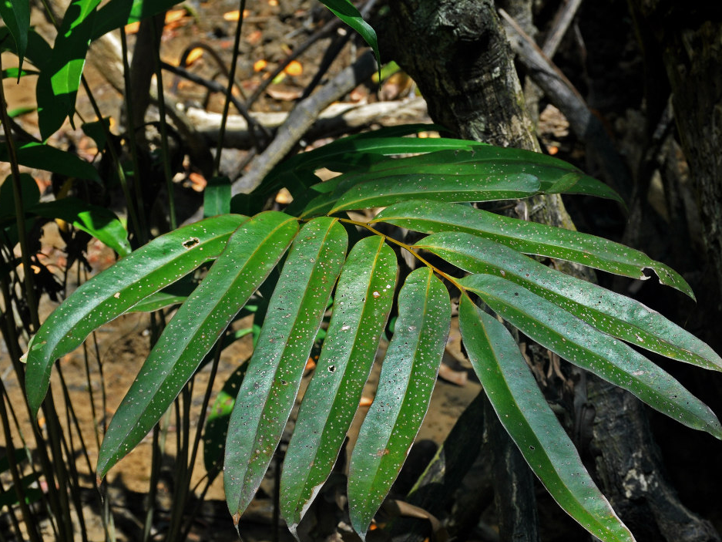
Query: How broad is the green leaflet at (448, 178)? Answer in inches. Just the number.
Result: 1.6
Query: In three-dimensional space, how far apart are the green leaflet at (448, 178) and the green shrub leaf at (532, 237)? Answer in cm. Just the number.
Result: 8.1
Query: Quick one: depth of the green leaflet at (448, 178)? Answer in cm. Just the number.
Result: 63.2
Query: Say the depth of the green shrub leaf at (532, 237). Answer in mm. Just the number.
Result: 583
